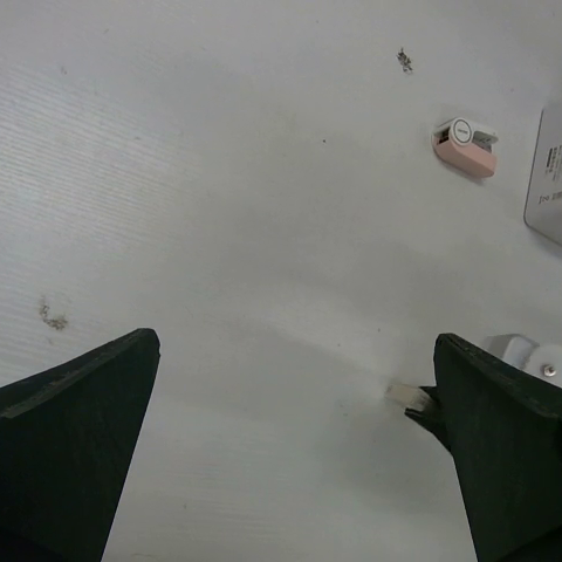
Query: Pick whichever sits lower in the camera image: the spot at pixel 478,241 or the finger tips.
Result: The finger tips
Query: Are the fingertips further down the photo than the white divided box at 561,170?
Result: Yes
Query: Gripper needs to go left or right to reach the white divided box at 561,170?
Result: Right
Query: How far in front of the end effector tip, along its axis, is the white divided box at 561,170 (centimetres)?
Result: 28.9 cm
